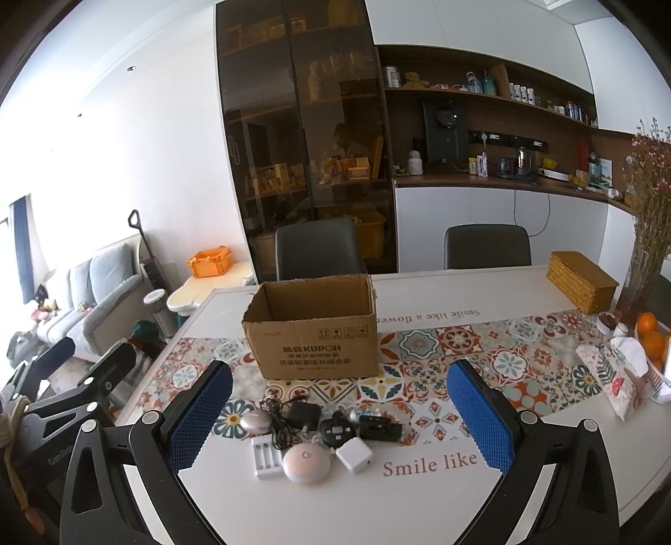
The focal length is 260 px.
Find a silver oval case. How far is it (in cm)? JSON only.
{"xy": [256, 419], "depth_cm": 37.9}
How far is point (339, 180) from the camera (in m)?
1.300
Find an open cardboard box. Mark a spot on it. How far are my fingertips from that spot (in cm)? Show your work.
Where the fingertips would meet: pixel (341, 359), depth ≈ 12.9 cm
Open cardboard box: pixel (315, 336), depth ≈ 42.1 cm
Forward = object depth - fingertip depth = 42.1 - 12.9 = 29.2 cm
Right of the fingertips ≈ -4.1 cm
Down from the fingertips ≈ 4.1 cm
Total distance = √(forward² + right² + down²) = √(29.2² + (-4.1)² + 4.1²) = 29.8 cm
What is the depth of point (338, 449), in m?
0.324
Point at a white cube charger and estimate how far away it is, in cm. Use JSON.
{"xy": [355, 455], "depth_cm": 31.0}
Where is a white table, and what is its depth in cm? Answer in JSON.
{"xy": [420, 503], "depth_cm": 24.8}
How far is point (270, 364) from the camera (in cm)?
46.6
